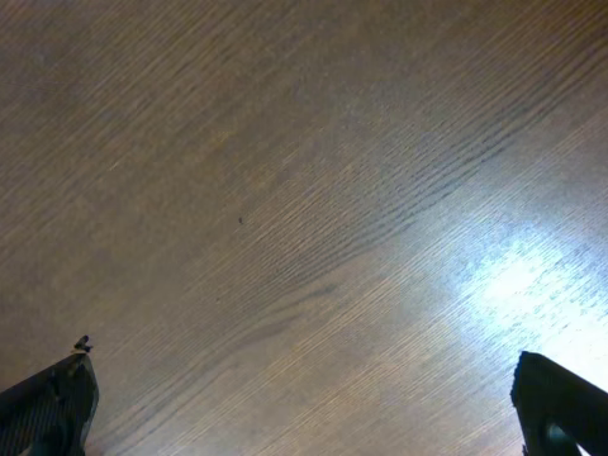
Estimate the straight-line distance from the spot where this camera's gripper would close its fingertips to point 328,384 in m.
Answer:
0.249

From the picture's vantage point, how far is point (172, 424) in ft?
1.060

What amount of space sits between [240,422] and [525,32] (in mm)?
354

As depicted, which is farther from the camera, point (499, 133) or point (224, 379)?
point (224, 379)

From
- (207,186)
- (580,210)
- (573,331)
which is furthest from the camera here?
(573,331)

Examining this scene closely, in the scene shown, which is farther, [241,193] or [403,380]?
[403,380]

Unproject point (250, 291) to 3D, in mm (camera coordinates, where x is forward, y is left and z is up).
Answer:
(303, 40, -47)

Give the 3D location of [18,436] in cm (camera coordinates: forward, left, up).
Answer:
(6.9, 4.9, -3.6)

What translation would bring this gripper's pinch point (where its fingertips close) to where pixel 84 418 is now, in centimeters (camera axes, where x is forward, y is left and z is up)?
(-0.4, 4.7, -0.8)

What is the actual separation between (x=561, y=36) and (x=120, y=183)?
316 mm

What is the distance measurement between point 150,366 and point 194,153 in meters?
0.165

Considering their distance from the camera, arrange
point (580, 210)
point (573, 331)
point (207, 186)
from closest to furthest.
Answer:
1. point (207, 186)
2. point (580, 210)
3. point (573, 331)

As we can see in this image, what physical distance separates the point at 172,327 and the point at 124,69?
18.3 centimetres

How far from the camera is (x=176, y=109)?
0.270 m

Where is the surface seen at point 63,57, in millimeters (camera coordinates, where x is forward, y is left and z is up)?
(257, 154, 109)

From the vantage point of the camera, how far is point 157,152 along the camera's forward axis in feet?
0.902

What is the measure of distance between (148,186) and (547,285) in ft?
1.010

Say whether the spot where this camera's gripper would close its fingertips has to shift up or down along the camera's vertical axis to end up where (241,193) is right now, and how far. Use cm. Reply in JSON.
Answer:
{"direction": "up", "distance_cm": 5.9}

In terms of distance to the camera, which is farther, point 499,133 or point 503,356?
point 503,356

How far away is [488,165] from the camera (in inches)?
11.64

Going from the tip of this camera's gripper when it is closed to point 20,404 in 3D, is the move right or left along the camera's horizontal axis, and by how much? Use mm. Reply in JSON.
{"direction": "left", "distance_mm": 47}

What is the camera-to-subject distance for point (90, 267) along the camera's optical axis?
0.949 feet

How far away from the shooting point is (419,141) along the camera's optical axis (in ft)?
0.944

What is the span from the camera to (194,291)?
30.0 centimetres

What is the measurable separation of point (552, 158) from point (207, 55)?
0.253 m

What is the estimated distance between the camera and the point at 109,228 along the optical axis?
0.931 feet

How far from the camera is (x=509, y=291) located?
1.050 feet
